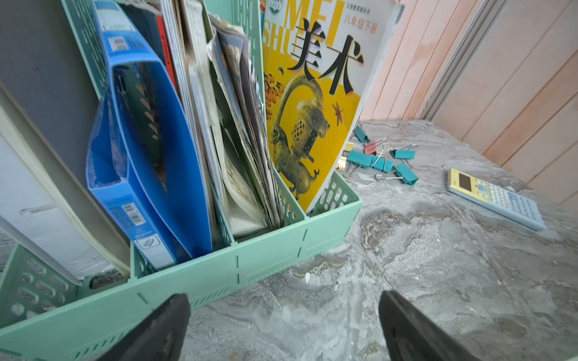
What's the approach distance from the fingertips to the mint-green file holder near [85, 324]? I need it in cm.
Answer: 3.1 centimeters
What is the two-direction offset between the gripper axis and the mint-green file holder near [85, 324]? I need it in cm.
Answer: left 15.2 centimeters, then down 7.0 centimeters
